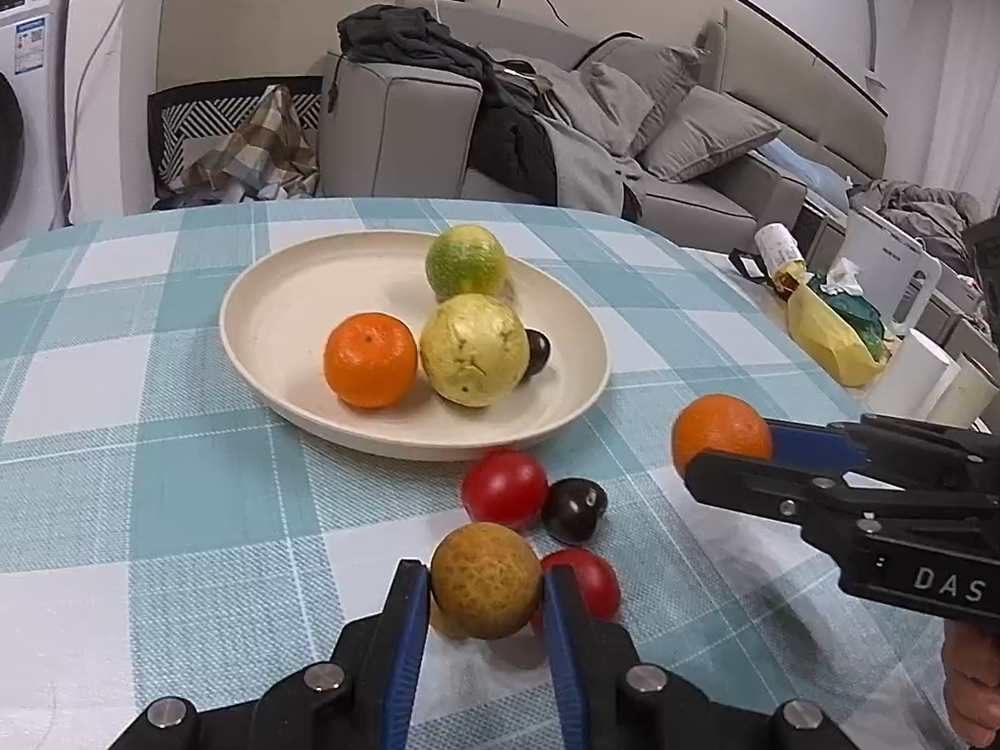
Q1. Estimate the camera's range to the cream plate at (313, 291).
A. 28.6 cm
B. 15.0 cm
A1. A

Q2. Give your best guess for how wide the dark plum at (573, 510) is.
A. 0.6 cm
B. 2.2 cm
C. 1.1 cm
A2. B

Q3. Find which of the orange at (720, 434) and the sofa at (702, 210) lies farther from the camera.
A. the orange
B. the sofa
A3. B

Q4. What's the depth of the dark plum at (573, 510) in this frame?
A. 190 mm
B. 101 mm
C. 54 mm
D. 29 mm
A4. A

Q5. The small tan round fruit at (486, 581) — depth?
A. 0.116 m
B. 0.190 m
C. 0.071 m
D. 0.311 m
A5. A

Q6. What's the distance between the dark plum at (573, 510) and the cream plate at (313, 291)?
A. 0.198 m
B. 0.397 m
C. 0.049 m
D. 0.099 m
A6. A

